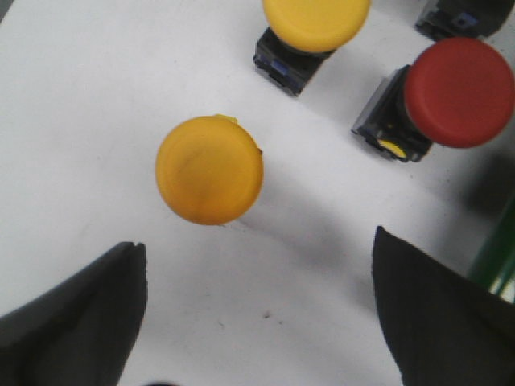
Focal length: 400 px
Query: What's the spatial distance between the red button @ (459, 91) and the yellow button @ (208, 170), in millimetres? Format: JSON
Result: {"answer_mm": 92}
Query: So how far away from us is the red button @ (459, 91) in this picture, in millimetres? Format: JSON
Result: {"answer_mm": 140}
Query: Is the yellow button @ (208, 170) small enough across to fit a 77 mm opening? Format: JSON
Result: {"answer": true}
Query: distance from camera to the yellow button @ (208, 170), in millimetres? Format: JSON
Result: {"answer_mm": 139}
